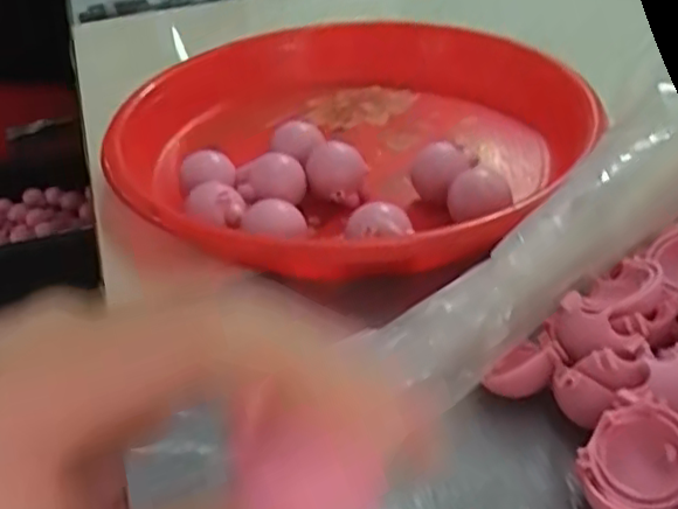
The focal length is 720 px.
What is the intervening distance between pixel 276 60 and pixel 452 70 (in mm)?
118

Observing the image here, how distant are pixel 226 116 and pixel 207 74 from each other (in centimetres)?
2.8

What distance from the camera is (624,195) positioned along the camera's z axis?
10.82 inches

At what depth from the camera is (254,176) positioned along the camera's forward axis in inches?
14.13

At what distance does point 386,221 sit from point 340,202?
0.047m

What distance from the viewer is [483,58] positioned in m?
0.426

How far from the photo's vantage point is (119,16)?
628mm

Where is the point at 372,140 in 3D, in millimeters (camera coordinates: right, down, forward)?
(20, -67, 422)

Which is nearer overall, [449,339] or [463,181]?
[449,339]

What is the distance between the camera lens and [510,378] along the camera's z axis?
0.245 meters

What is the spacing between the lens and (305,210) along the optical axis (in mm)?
353

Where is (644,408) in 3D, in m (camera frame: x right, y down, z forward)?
(0.091, 0.046, 0.214)

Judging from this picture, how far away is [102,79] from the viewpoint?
2.470 ft

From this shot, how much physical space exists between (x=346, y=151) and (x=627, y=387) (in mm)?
185

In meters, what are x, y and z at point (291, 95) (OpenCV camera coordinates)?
(-0.031, -0.106, 0.477)

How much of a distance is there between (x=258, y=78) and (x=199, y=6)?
0.836 feet

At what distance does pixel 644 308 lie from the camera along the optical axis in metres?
0.240

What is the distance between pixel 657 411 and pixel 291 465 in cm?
13.2

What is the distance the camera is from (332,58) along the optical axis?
46.6 cm

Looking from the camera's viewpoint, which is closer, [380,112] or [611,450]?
[611,450]

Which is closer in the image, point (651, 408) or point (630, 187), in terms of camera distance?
point (651, 408)

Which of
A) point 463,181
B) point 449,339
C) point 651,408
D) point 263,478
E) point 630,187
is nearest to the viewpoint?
point 263,478

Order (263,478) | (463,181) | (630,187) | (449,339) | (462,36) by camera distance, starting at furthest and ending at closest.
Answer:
(462,36) → (463,181) → (630,187) → (449,339) → (263,478)
